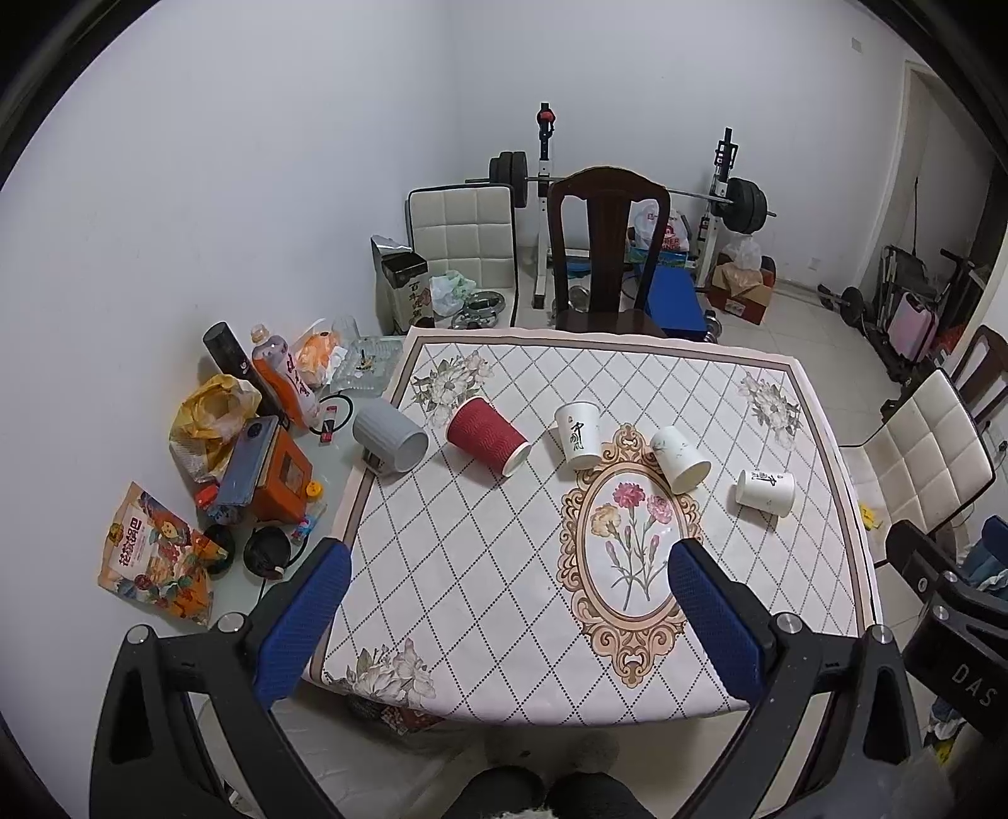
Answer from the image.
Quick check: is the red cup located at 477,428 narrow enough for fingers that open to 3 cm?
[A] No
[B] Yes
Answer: A
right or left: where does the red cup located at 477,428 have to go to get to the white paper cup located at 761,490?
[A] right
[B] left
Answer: A
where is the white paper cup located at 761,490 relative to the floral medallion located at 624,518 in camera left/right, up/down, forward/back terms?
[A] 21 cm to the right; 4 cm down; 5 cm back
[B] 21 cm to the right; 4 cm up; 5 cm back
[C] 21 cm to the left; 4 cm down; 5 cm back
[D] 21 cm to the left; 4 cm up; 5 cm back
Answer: B
